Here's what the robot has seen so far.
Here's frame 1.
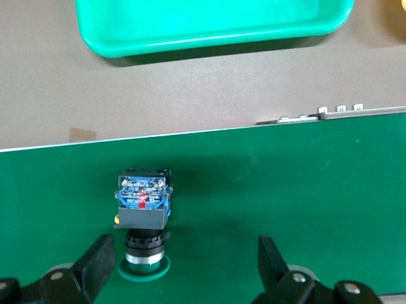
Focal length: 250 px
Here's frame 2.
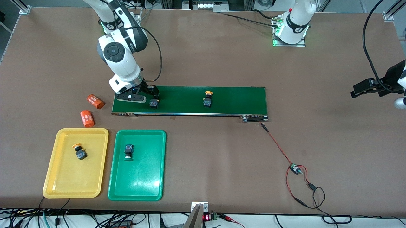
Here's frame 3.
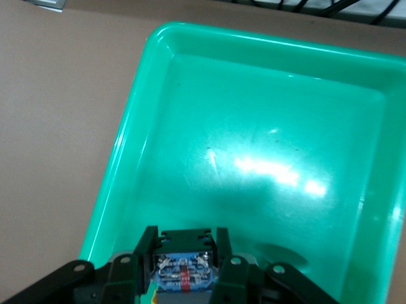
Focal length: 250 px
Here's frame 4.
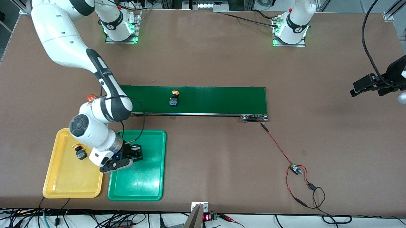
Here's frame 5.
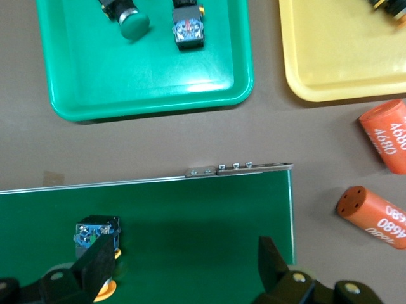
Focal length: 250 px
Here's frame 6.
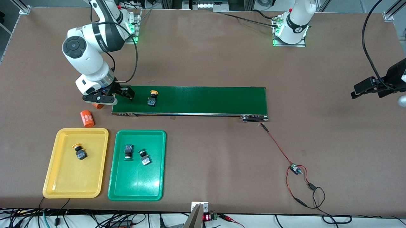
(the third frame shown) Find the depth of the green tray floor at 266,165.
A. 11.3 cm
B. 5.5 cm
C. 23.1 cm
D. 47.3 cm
C.
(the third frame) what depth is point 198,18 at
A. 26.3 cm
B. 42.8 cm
A.
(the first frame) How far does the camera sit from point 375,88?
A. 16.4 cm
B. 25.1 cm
B.
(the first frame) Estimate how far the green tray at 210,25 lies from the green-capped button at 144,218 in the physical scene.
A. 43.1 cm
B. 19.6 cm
B.
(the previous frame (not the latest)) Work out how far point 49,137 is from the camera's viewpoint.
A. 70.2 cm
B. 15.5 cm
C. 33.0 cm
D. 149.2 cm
C.
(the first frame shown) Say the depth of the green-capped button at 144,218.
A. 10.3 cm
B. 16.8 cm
B.
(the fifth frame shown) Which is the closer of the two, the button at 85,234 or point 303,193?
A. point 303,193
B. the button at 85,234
B.
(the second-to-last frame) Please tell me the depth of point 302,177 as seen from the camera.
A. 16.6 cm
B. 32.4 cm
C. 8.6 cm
B.
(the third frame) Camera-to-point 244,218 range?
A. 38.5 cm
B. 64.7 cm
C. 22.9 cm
C.
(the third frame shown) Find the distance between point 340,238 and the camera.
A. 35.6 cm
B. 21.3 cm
B.
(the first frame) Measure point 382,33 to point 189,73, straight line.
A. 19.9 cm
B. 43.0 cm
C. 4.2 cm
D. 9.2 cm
A.
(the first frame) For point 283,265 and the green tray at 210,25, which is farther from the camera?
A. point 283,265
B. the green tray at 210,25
B.
